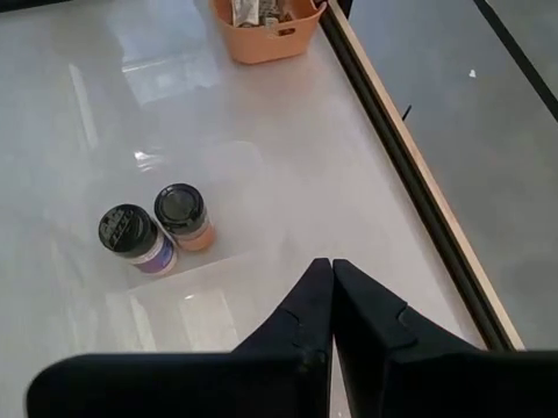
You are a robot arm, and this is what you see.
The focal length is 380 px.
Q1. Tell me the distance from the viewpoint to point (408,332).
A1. 6.3 cm

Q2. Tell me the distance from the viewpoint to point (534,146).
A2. 155.1 cm

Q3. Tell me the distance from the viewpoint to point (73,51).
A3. 54.2 cm

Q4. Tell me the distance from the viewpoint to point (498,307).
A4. 43.2 cm

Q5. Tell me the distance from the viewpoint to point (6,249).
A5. 43.6 cm

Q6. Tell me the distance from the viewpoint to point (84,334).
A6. 40.8 cm

